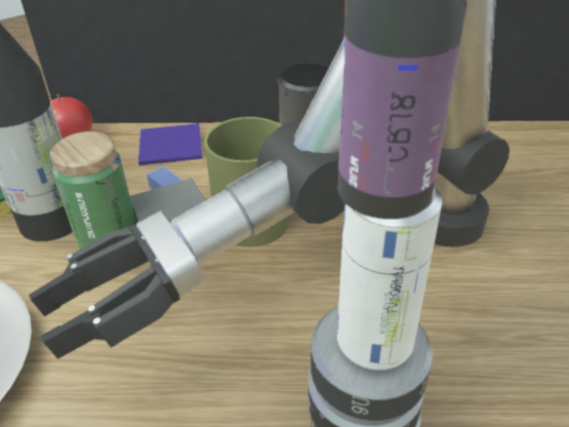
The tile near (169, 144) appears at a camera distance of 78.8 centimeters.
The distance separating the point at (308, 335) and the tile near (169, 144) is roughly 37.3 centimeters.
Looking at the bottle near (8, 109) and the can near (383, 284), the one further back is the bottle.
The point at (308, 335) sits 53.9 centimeters from the camera.
The point at (351, 106) sits 27.0 centimeters from the camera.
